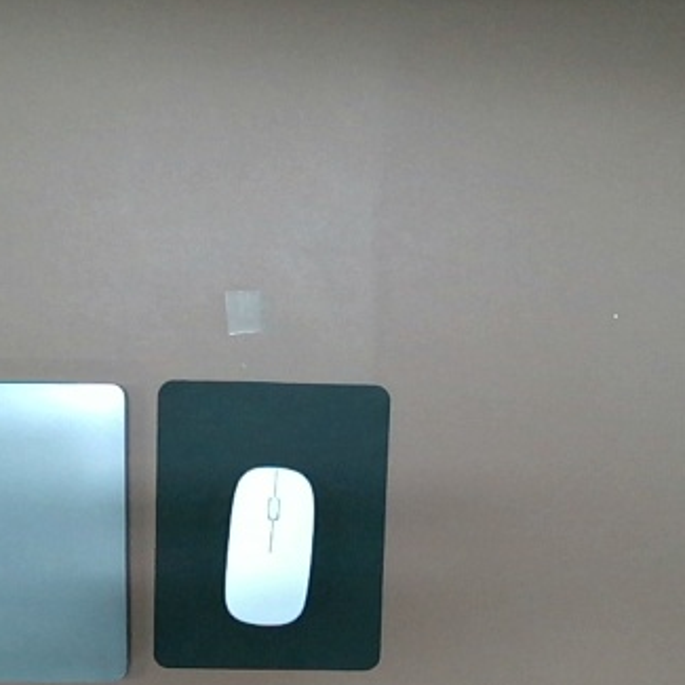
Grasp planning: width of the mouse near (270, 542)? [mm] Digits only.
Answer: 60
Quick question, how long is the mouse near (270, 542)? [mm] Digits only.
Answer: 115
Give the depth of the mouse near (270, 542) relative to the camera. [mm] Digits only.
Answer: 579
